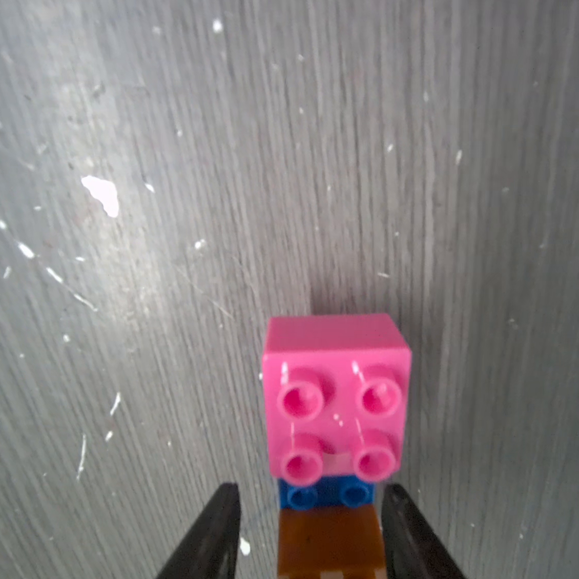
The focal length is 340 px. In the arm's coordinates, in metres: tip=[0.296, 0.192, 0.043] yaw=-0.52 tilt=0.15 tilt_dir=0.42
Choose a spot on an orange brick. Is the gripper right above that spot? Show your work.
Orange brick: pixel (328, 552)
Going straight down, the gripper lands at: (326, 495)
Error right in the picture ~ 0.000 m
Error up in the picture ~ -0.007 m
Picture right, in the arm's axes = (cos(yaw), sin(yaw)) = (cos(-0.52), sin(-0.52)) = (0.868, -0.497)
Picture up, in the arm's axes = (-sin(yaw), cos(yaw)) = (0.497, 0.868)
Move = error right * picture right + error up * picture up = 0.000 * (0.868, -0.497) + (-0.007) * (0.497, 0.868) = (-0.003, -0.006) m
Target = tip + move = (0.296, 0.192) + (-0.003, -0.006) = (0.293, 0.186) m
Distance to move = sqrt((-0.003)**2 + (-0.006)**2) = 0.007 m
Lined up (within 0.02 m)? 0.007 < 0.02, so yes
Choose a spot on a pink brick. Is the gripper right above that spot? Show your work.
Pink brick: pixel (335, 398)
Going straight down, the gripper lands at: (326, 495)
Error right in the picture ~ 0.001 m
Error up in the picture ~ 0.037 m
Picture right, in the arm's axes = (cos(yaw), sin(yaw)) = (cos(-0.52), sin(-0.52)) = (0.868, -0.497)
Picture up, in the arm's axes = (-sin(yaw), cos(yaw)) = (0.497, 0.868)
Move = error right * picture right + error up * picture up = 0.001 * (0.868, -0.497) + 0.037 * (0.497, 0.868) = (0.019, 0.032) m
Target = tip + move = (0.296, 0.192) + (0.019, 0.032) = (0.315, 0.224) m
Distance to move = sqrt(0.019**2 + 0.032**2) = 0.037 m
Lined up (within 0.02 m)? 0.037 >= 0.02, so no
